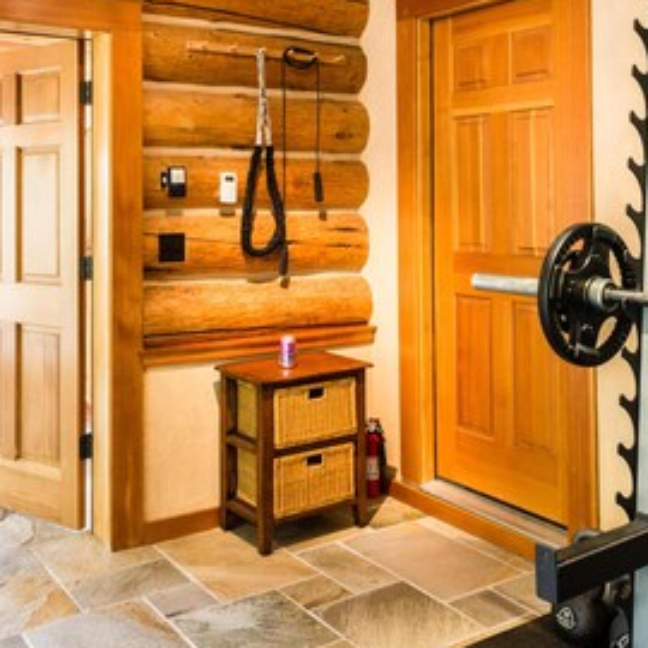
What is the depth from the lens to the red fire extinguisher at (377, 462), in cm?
406.2
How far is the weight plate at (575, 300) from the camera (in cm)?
208.4
